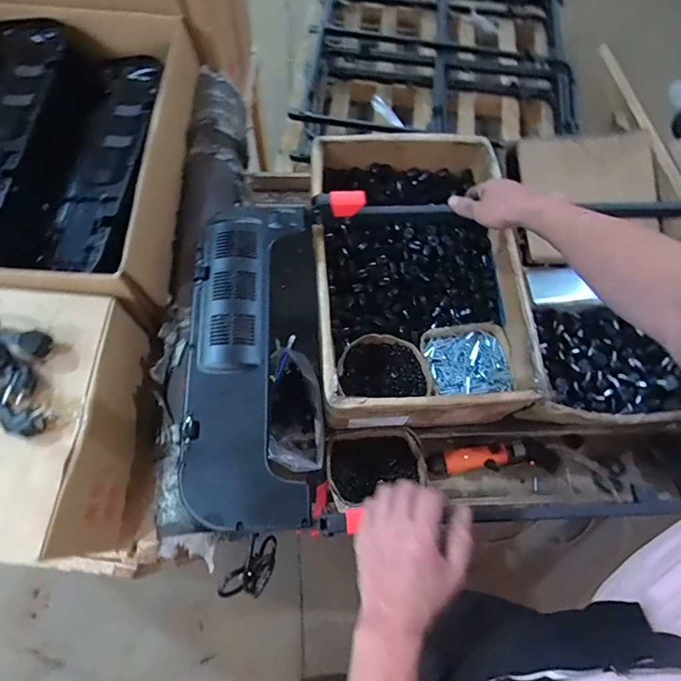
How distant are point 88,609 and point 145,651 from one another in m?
0.21

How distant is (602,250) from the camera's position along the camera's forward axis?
518 millimetres

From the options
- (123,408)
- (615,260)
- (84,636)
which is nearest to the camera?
(615,260)

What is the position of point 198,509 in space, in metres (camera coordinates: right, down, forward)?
(-0.177, 0.211, 0.567)

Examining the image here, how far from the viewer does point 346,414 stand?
2.336 feet

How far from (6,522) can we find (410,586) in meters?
0.48

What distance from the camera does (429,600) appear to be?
0.43 meters

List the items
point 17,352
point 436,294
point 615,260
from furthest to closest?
point 436,294
point 17,352
point 615,260

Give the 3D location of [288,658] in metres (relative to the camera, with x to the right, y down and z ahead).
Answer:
(-0.147, 0.905, 1.291)

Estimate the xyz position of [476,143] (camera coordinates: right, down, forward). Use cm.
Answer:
(26.2, -37.9, 87.3)

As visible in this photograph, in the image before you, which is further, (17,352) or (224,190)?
(224,190)

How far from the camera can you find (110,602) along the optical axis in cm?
131.5

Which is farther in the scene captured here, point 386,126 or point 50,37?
point 386,126

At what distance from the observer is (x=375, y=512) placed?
467mm

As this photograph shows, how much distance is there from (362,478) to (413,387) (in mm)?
179

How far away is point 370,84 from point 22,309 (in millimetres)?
1999

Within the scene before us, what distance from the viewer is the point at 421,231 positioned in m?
0.92

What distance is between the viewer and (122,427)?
680 mm

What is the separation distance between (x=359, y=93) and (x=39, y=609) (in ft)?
7.57

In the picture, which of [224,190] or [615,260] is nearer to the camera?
[615,260]

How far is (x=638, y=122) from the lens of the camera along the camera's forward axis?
980 mm

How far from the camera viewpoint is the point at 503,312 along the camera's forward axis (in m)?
0.83

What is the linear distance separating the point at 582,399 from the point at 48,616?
4.950 feet
